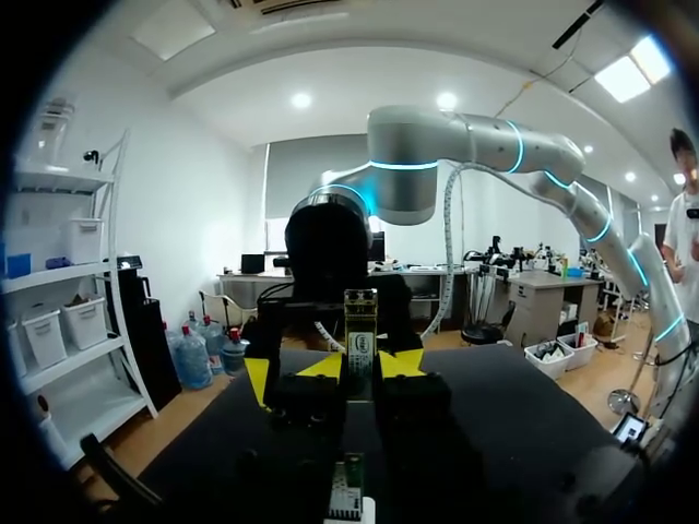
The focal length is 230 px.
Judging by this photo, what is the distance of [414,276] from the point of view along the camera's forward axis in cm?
270.1

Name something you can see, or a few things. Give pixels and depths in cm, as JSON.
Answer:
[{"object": "optical module", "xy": [360, 329], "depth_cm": 10.3}]

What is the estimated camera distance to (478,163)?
289mm

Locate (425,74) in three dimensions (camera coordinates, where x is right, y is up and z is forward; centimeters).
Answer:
(57.6, 169.5, 143.5)

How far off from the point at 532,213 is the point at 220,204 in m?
4.155

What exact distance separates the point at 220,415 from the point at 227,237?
2.747m

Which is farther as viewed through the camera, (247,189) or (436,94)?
(247,189)

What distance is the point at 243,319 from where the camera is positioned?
5.914 ft

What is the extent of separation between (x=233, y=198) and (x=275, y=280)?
134.3 centimetres

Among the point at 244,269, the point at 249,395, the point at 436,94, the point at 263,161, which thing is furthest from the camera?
the point at 263,161

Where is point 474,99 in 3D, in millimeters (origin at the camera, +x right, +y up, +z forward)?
(1176, 1717, 1676)

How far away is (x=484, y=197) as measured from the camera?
2.657m

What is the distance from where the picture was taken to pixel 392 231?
2.819 meters

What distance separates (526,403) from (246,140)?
362.5 centimetres

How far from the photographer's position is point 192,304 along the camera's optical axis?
74.07 inches

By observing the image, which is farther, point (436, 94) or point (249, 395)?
point (436, 94)

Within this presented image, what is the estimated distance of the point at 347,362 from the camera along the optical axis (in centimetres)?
10.6

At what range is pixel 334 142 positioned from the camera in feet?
9.144
